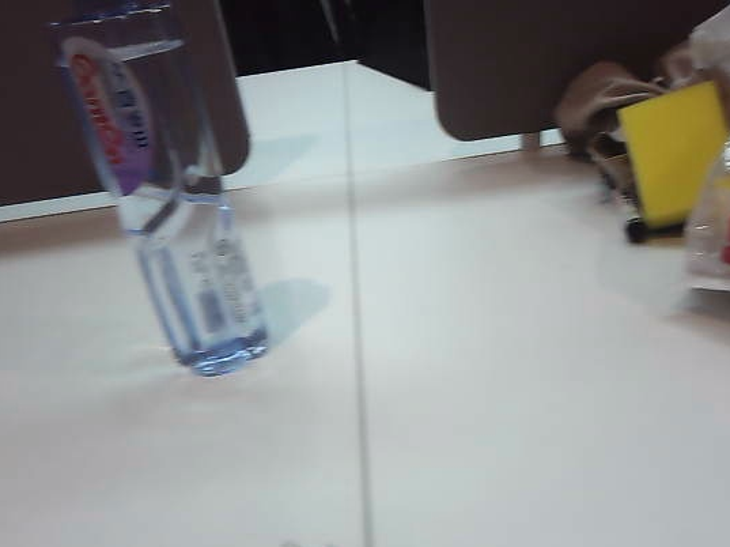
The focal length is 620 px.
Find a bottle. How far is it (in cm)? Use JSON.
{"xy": [150, 136], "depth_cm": 30.5}
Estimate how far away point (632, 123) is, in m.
0.474
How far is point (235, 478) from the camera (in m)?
0.308
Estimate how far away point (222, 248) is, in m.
0.353
